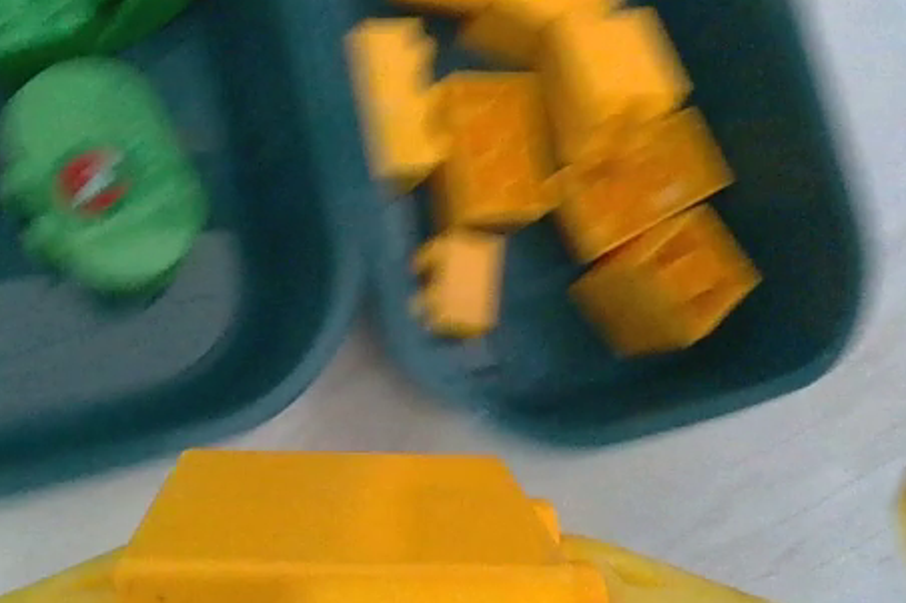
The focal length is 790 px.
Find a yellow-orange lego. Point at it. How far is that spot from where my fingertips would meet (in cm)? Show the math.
Where the fingertips would meet: at (364, 590), depth ≈ 9.3 cm
Yellow-orange lego: at (670, 285), depth ≈ 24.9 cm
Ahead = object depth − fingertip depth = 24.9 − 9.3 = 15.6 cm
Right of the fingertips ≈ 9.9 cm
Down from the fingertips ≈ -3.8 cm
Distance = √(ahead² + right² + down²) = √(15.6² + 9.9² + (-3.8)²) = 18.9 cm
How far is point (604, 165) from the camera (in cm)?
26.6
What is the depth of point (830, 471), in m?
0.307
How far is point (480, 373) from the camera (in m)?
0.265
